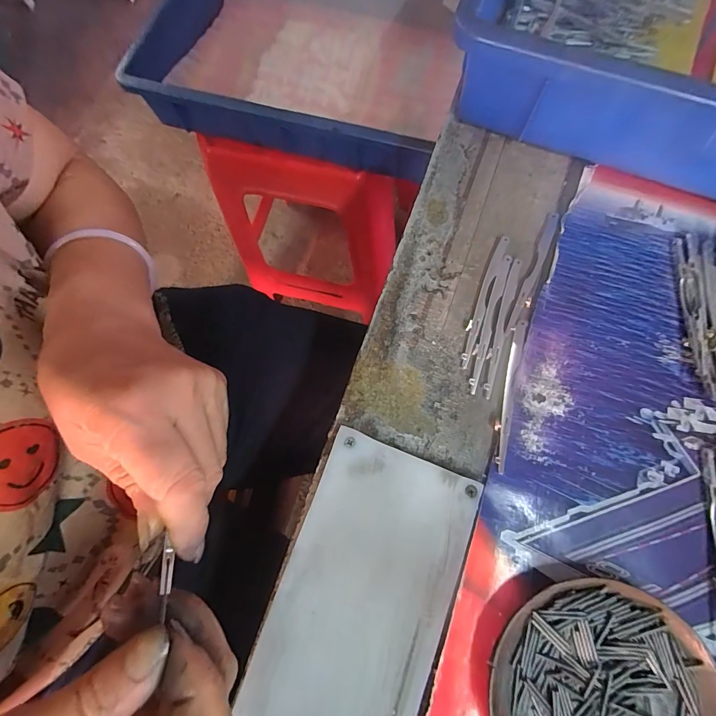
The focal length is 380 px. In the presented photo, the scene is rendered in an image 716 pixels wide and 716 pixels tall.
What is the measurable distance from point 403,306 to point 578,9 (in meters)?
0.281

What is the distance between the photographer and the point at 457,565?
216 mm

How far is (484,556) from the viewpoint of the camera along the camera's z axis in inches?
8.77

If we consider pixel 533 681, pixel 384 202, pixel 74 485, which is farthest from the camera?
pixel 384 202

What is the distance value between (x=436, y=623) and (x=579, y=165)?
32.9cm

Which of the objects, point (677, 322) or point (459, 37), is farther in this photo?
point (677, 322)

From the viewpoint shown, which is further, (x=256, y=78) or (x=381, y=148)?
(x=256, y=78)

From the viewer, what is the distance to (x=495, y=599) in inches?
8.63

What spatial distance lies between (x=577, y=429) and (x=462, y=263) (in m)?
0.134

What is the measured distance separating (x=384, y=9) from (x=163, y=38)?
1.051 feet

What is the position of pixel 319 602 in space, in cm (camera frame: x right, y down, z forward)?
(-2.2, 13.8, 21.3)

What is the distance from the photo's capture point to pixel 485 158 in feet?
0.972

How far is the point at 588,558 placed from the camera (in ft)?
0.725

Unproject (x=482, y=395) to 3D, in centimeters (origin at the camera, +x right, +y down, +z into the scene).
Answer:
(8.2, 2.5, 24.8)

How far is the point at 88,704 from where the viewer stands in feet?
0.421

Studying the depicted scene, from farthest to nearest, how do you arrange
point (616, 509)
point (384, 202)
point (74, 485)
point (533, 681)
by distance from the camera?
point (384, 202), point (74, 485), point (616, 509), point (533, 681)

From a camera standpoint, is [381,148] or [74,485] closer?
[74,485]

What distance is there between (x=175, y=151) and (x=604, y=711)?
1.431m

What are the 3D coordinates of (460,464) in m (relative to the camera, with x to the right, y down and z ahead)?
(0.064, 0.067, 0.238)

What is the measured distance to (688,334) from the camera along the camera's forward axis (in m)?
0.250

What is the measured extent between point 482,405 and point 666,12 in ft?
1.088

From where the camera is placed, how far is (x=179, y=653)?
0.137 meters

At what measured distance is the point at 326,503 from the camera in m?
0.227
